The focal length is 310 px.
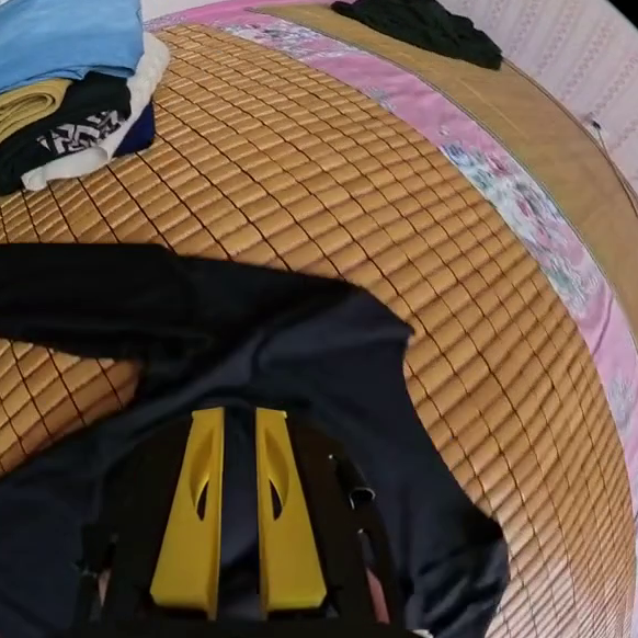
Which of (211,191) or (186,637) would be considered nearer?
(186,637)

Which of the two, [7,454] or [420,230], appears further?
[420,230]

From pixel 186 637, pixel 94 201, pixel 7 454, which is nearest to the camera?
pixel 186 637

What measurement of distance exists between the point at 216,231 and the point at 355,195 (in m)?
0.150

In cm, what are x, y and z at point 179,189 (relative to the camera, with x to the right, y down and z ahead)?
(-13.5, -14.4, 29.6)

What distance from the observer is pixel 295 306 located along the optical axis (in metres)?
0.263

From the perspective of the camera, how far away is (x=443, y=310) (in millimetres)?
297

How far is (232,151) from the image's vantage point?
0.329 m

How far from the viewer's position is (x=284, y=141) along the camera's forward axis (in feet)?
1.144

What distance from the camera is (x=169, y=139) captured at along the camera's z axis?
0.328m

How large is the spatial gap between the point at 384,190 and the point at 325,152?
3.13 inches

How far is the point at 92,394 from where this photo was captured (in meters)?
0.202

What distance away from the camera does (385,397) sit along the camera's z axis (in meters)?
0.250

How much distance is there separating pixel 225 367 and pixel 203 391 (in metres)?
0.025

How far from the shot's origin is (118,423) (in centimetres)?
19.0

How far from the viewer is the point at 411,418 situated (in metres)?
0.250

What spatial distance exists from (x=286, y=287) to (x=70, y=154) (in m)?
0.288

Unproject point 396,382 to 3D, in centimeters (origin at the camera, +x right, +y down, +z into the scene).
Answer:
(6.6, 5.0, 25.8)

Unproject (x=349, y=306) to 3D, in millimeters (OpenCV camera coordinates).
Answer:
(26, -11, 269)

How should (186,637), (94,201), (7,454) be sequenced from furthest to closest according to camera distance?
(94,201)
(7,454)
(186,637)

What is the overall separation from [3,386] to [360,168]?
441 millimetres

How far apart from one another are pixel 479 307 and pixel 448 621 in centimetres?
30.4
